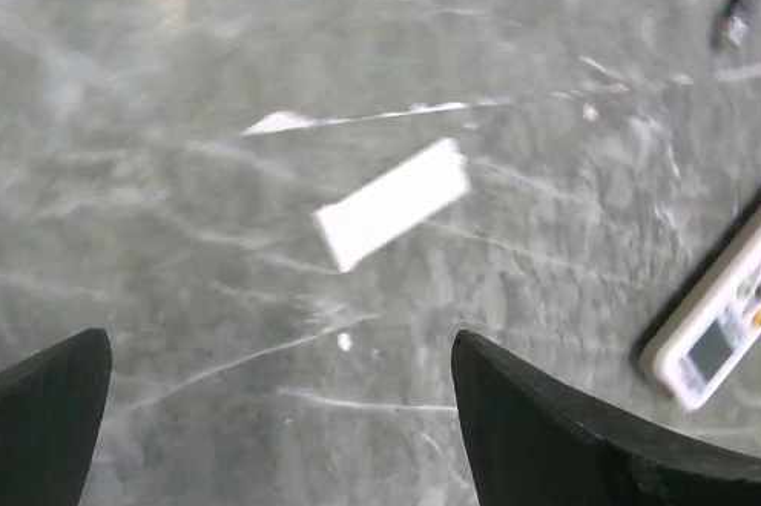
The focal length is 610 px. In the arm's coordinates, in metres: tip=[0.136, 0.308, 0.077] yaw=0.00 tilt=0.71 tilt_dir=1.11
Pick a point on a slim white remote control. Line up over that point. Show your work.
Slim white remote control: at (703, 342)
Going straight down, the gripper lands at: (217, 280)
Error right in the picture ≈ 0.235 m
Error up in the picture ≈ -0.050 m
Picture right, in the arm's axes = (cos(yaw), sin(yaw)) = (cos(0.00), sin(0.00)) = (1.000, 0.000)
Picture up, in the arm's axes = (-sin(yaw), cos(yaw)) = (0.000, 1.000)
Move = error right × picture right + error up × picture up = 0.235 × (1.000, 0.000) + (-0.050) × (0.000, 1.000) = (0.235, -0.050) m
Goal = tip + move = (0.136, 0.308) + (0.235, -0.050) = (0.371, 0.258) m
Distance to move = √(0.235² + (-0.050)²) = 0.240 m
Lined up before the move (within 0.02 m)? 0.240 ≥ 0.02, so no
